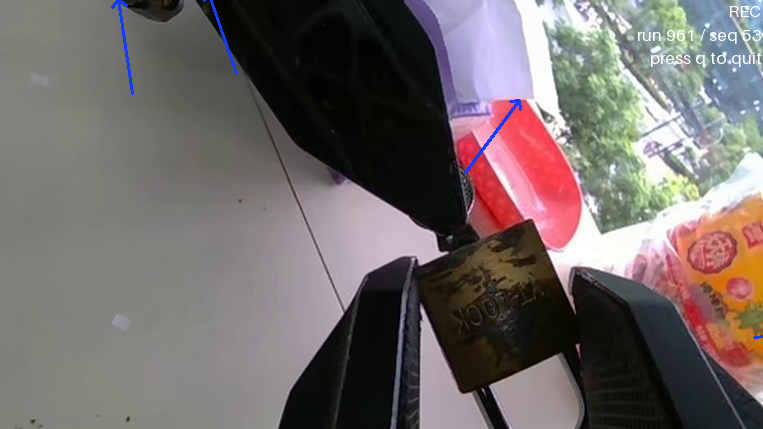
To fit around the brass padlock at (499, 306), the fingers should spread 1 inch.
